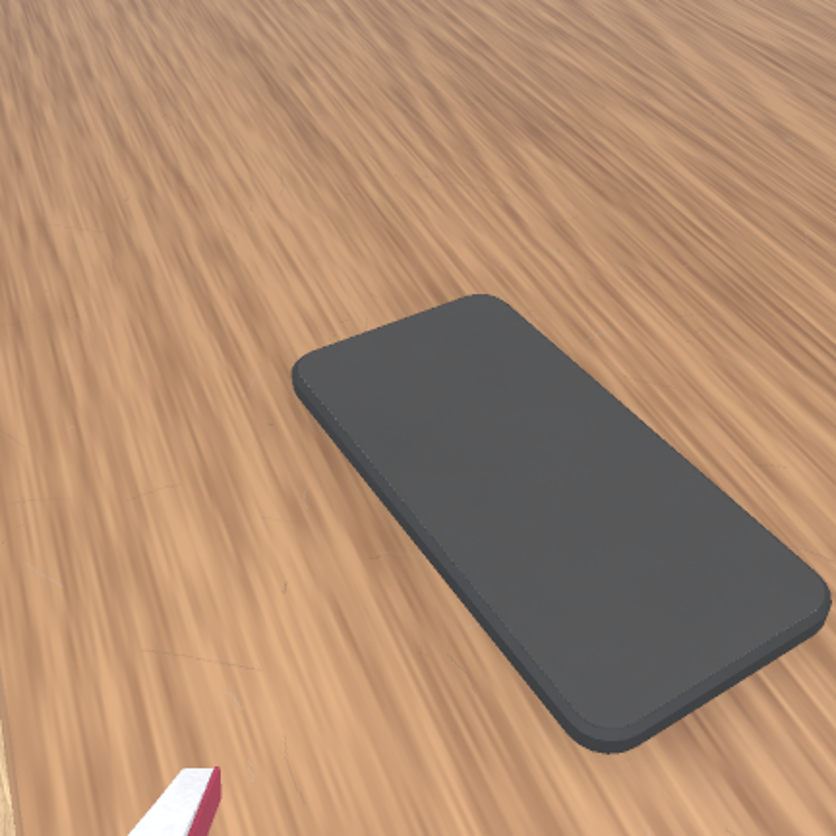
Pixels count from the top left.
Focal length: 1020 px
gripper-frame in-plane fingertip move to the point at column 335, row 794 - left by 3.7 cm, down by 4.6 cm
jaw alignment to the point at column 753, row 341 - right by 8.0 cm, up by 1.7 cm
lateral move to align with the phone - right by 1.3 cm
the point at column 283, row 778 horizontal side vs hand - left
